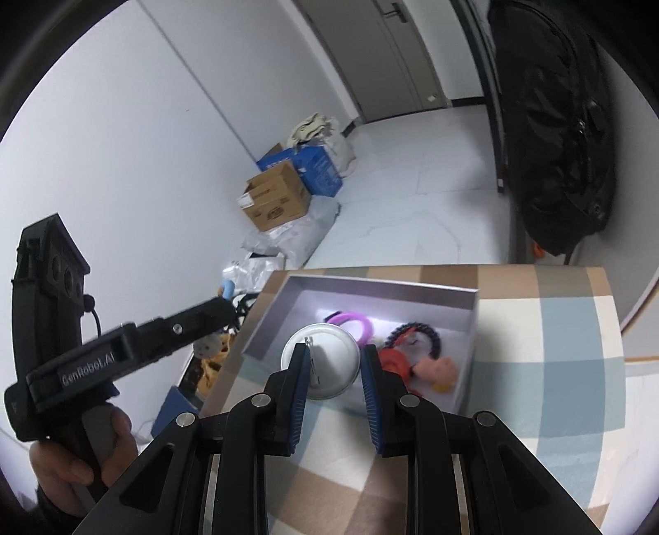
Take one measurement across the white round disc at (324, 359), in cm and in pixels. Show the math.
Real size ≈ 4.0 cm
Edge pixels: (297, 330), (350, 387)
Size in the image = √((350 − 297)² + (387 − 330)²) = 78 px
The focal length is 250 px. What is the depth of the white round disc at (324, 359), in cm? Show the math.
Distance = focal length × real size ÷ size in the image = 250 × 4.0 ÷ 78 = 12.8 cm
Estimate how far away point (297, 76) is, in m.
1.410
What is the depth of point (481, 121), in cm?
129.8
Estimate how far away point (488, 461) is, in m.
0.046
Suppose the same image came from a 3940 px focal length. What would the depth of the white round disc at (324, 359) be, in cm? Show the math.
Distance = focal length × real size ÷ size in the image = 3940 × 4.0 ÷ 78 = 202.1 cm
